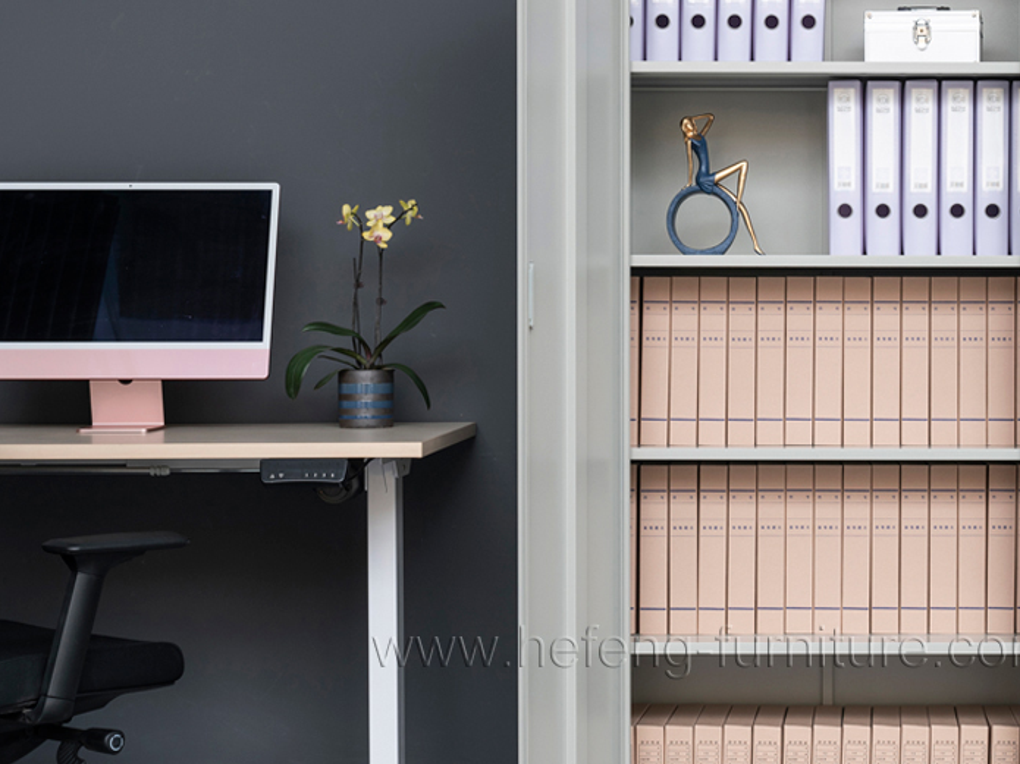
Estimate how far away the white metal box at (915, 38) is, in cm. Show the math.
Edges: (864, 34), (980, 34)
True span ≈ 22.5 cm
Apparent span = 980 − 864 = 116 px
Focal length ≈ 1210 px
Distance from the camera = focal length × true span / apparent span = 1210 × 22.5 / 116 = 234.7 cm
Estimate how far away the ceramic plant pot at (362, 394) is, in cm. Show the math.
Edges: (365, 369), (365, 428)
True span ≈ 11.4 cm
Apparent span = 428 − 369 = 59 px
Distance from the camera = focal length × true span / apparent span = 1210 × 11.4 / 59 = 233.8 cm
